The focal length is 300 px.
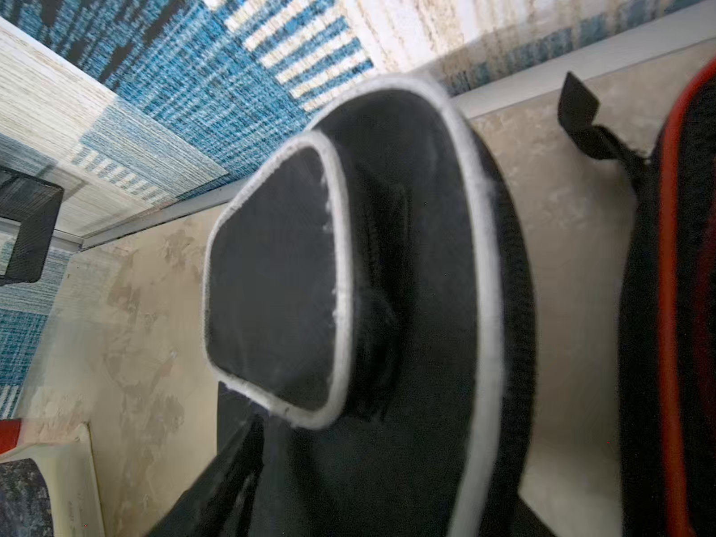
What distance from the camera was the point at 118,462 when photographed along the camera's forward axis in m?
0.283

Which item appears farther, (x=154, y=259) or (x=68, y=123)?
(x=154, y=259)

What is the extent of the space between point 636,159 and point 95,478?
1.550 feet

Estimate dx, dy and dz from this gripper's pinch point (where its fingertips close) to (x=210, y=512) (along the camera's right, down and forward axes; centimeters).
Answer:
(-2.7, -0.5, -3.7)

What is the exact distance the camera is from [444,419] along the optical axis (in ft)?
0.166

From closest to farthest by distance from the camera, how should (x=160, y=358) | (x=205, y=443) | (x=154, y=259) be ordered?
(x=205, y=443), (x=160, y=358), (x=154, y=259)

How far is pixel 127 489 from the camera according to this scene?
262 mm

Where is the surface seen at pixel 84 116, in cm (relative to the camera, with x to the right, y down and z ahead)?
(-26.8, -13.9, 28.8)

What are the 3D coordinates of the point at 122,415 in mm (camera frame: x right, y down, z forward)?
(-243, 141, 306)

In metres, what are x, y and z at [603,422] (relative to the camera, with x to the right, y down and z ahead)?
(0.083, 0.048, 0.104)

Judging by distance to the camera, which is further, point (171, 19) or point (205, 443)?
point (205, 443)

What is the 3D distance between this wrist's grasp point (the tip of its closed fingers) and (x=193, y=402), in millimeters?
201

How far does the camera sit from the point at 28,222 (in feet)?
1.331

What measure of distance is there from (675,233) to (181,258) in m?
0.376

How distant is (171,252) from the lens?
0.348 metres

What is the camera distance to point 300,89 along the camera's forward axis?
0.225m

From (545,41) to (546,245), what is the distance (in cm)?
11.7

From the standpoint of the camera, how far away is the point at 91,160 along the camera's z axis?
0.360m

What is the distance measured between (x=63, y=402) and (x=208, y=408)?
37.4 cm

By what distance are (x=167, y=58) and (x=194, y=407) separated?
24.8 centimetres

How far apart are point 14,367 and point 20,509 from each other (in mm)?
618

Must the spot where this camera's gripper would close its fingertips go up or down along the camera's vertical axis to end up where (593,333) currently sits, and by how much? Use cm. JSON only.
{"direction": "up", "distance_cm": 2.8}

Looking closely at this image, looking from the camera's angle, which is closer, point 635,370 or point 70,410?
point 635,370

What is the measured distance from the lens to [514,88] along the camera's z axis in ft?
0.575

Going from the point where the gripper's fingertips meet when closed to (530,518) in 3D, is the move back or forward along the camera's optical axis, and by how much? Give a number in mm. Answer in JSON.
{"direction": "back", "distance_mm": 39}

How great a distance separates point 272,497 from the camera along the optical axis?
86 mm

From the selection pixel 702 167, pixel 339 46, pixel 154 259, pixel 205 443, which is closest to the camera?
pixel 702 167
